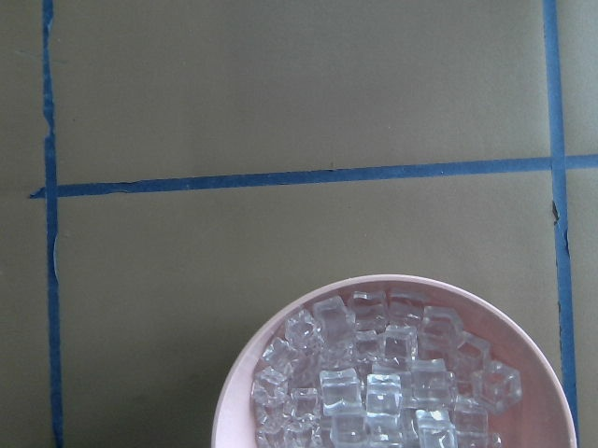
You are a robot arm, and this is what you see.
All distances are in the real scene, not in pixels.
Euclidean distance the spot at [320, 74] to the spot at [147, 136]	150mm.
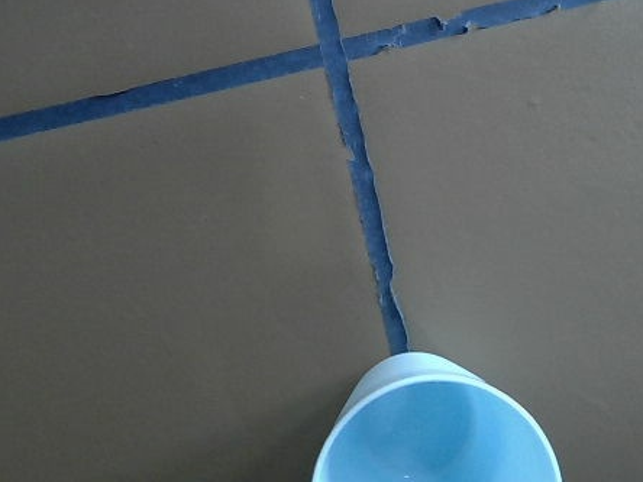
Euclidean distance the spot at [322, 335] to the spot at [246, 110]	102mm.
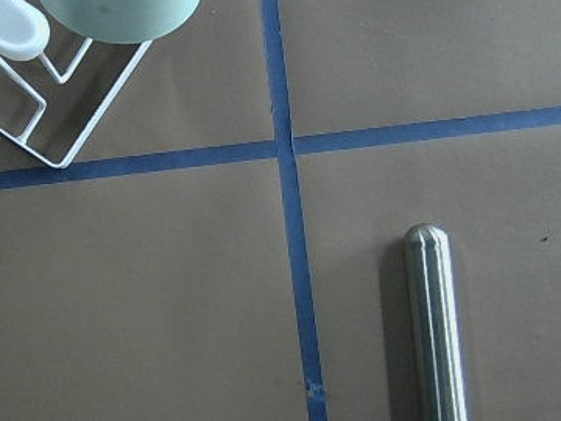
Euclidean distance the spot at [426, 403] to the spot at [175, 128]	197mm.
